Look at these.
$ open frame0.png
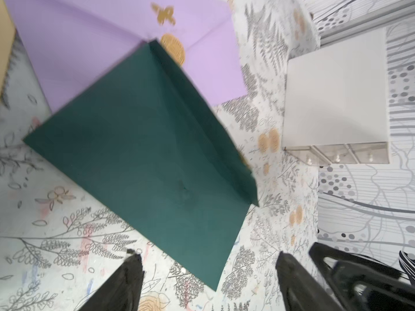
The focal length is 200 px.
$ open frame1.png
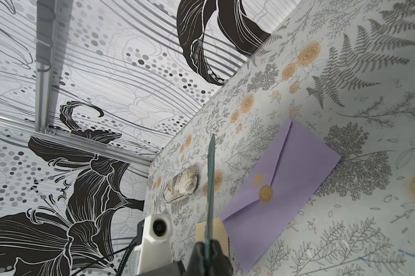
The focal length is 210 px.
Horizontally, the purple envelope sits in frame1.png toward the right.
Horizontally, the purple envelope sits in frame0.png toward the left.
